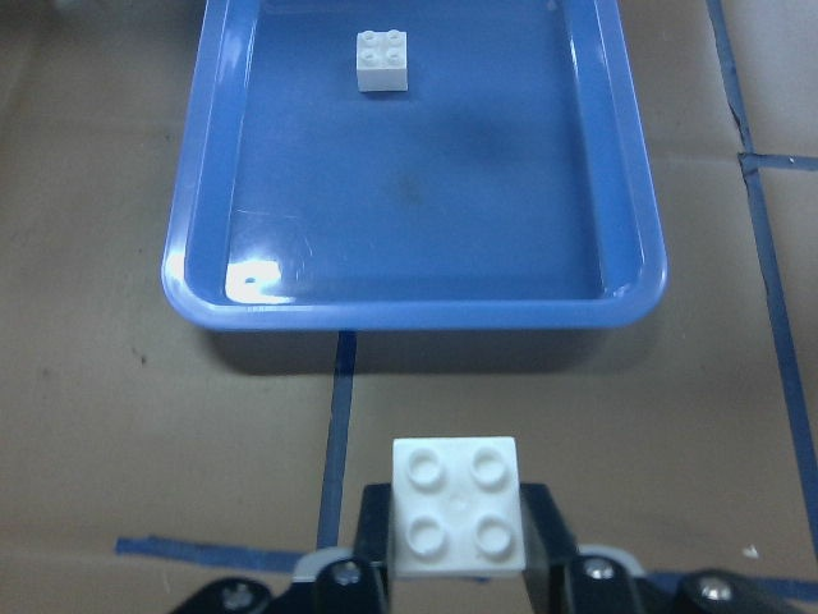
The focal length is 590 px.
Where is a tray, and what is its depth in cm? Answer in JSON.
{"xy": [481, 197], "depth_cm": 36.0}
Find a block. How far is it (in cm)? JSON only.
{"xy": [455, 486], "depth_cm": 15.0}
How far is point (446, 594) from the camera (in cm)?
27.7
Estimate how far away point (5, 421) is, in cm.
30.9
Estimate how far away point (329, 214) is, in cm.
35.6
